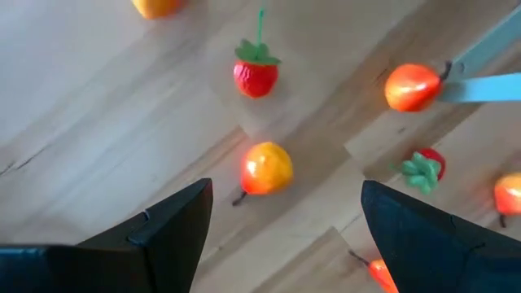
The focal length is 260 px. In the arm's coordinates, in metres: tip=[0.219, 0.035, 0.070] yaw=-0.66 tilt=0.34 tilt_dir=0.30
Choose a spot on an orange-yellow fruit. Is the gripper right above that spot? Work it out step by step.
Orange-yellow fruit: at (265, 168)
Spot straight below the gripper: (265, 177)
Error right in the image ≈ 0.001 m
Error up in the image ≈ 0.006 m
Image right, in the arm's axes = (cos(yaw), sin(yaw)) = (cos(-0.66), sin(-0.66)) = (0.790, -0.613)
Image up, in the arm's axes = (-sin(yaw), cos(yaw)) = (0.613, 0.790)
Move = error right × image right + error up × image up = 0.001 × (0.790, -0.613) + 0.006 × (0.613, 0.790) = (0.004, 0.004) m
Goal = tip + move = (0.219, 0.035) + (0.004, 0.004) = (0.223, 0.039) m
Distance to move = √(0.004² + 0.004²) = 0.006 m
Lined up (within 0.02 m)? 0.006 < 0.02, so yes
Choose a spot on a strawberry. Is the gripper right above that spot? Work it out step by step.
Strawberry: at (256, 75)
Spot straight below the gripper: (265, 177)
Error right in the image ≈ -0.004 m
Error up in the image ≈ 0.059 m
Image right, in the arm's axes = (cos(yaw), sin(yaw)) = (cos(-0.66), sin(-0.66)) = (0.790, -0.613)
Image up, in the arm's axes = (-sin(yaw), cos(yaw)) = (0.613, 0.790)
Move = error right × image right + error up × image up = -0.004 × (0.790, -0.613) + 0.059 × (0.613, 0.790) = (0.033, 0.049) m
Goal = tip + move = (0.219, 0.035) + (0.033, 0.049) = (0.252, 0.084) m
Distance to move = √(0.033² + 0.049²) = 0.059 m
Lined up (within 0.02 m)? 0.059 ≥ 0.02, so no
